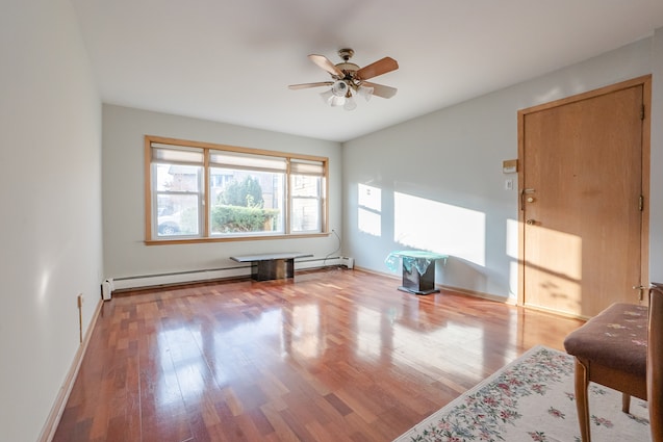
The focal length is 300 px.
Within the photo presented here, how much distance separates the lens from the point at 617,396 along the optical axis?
1.67 metres

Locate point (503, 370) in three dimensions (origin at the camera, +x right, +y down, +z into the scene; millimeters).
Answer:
(1145, 999, 1990)

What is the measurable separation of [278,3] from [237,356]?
2.56 m

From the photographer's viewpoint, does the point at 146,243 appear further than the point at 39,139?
Yes

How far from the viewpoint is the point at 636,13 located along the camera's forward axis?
2205mm

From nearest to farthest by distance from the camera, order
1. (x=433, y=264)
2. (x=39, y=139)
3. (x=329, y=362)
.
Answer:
(x=39, y=139), (x=329, y=362), (x=433, y=264)

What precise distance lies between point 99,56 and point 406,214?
4.15m

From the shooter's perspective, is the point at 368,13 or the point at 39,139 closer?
the point at 39,139

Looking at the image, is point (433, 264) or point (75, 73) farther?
point (433, 264)

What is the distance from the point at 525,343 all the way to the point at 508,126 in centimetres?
241

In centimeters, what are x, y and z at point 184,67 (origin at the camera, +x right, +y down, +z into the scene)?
(-147, -154, 300)

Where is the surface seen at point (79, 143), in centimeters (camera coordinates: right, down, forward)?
(-205, -63, 244)

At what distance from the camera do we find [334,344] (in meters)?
2.42

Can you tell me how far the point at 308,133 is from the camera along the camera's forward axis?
548 cm

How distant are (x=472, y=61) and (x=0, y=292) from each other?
3592mm

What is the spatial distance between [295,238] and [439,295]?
2.75m

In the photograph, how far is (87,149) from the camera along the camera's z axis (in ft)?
9.32

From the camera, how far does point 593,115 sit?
2.85 meters

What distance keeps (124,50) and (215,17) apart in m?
1.09

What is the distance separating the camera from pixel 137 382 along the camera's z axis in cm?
187

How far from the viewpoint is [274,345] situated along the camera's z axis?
7.88ft

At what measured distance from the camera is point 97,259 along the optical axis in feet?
11.3

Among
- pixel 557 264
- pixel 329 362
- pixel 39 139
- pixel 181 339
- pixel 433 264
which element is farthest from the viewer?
pixel 433 264
